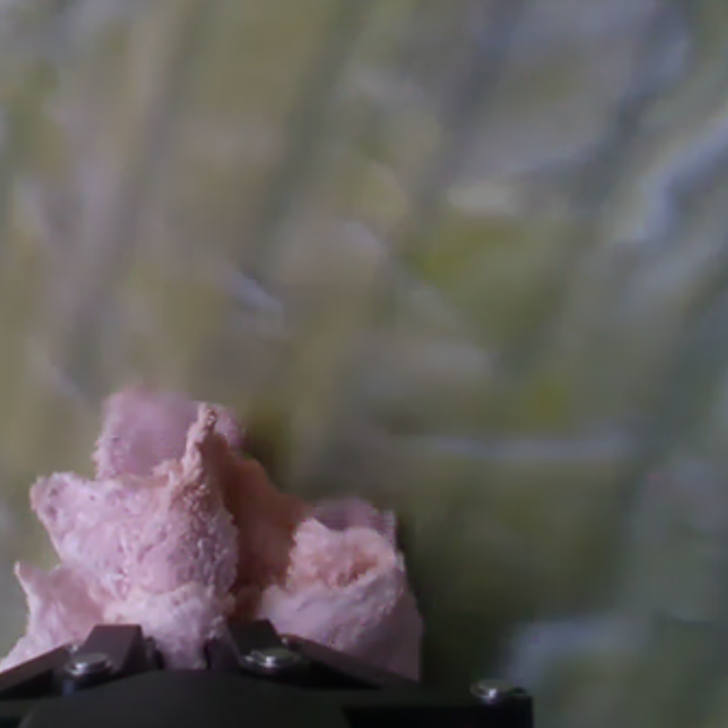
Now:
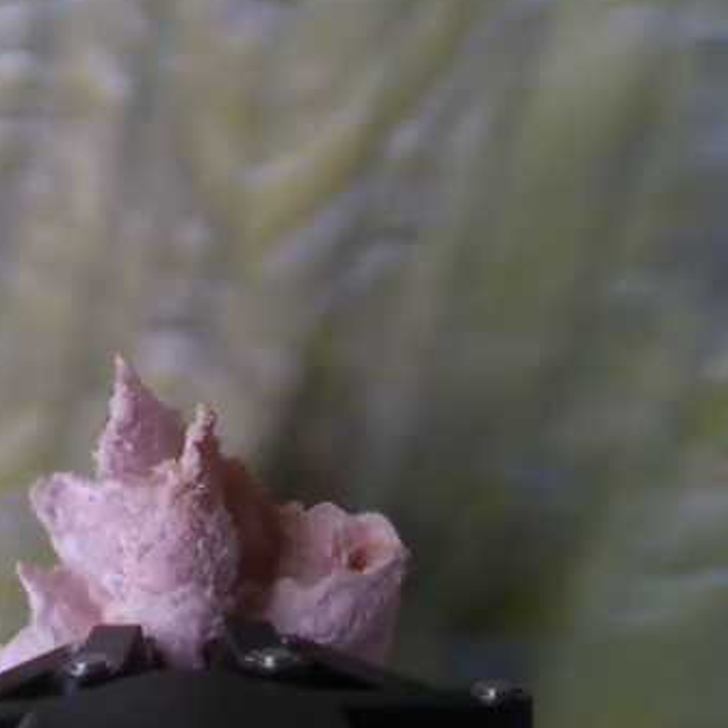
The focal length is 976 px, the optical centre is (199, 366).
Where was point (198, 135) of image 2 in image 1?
out of view
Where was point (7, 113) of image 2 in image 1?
out of view
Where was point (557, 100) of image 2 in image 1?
out of view
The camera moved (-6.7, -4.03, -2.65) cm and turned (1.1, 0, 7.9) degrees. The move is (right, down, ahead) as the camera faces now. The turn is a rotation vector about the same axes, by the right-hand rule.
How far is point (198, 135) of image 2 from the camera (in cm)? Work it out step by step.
Match in image 1: out of view, so can't triangulate
Estimated depth ≈ 33.1 cm
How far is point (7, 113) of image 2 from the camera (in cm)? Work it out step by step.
Match in image 1: out of view, so can't triangulate
Estimated depth ≈ 33.9 cm
